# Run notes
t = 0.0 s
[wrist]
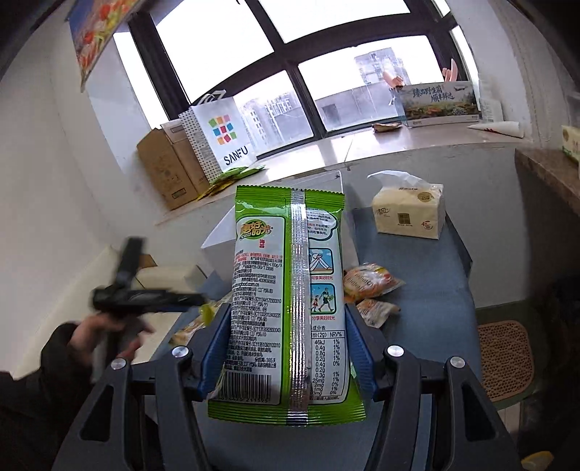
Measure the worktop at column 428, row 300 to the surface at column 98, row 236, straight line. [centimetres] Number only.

162.3

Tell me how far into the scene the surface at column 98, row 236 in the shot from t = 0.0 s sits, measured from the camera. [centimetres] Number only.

105.6

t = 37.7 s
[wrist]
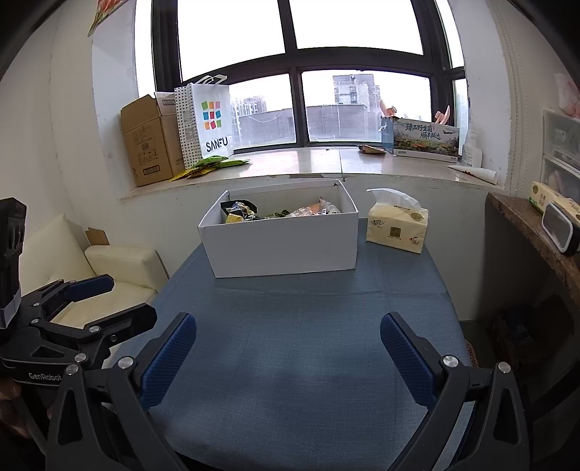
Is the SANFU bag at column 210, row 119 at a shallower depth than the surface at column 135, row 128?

no

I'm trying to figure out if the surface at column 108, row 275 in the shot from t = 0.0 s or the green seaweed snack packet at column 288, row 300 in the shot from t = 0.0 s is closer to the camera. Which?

green seaweed snack packet at column 288, row 300 in the shot from t = 0.0 s

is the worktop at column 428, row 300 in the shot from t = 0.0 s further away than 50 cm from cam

no

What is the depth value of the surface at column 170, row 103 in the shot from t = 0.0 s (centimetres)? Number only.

101.1

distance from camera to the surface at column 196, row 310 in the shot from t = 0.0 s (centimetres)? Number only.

47.0

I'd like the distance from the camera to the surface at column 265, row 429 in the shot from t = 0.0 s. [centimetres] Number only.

20.8

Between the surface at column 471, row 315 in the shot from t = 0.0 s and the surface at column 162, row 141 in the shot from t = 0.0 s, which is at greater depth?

surface at column 162, row 141 in the shot from t = 0.0 s

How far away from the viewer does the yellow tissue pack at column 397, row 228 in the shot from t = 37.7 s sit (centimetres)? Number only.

43.0

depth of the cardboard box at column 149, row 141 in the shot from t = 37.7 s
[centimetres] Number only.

72.1

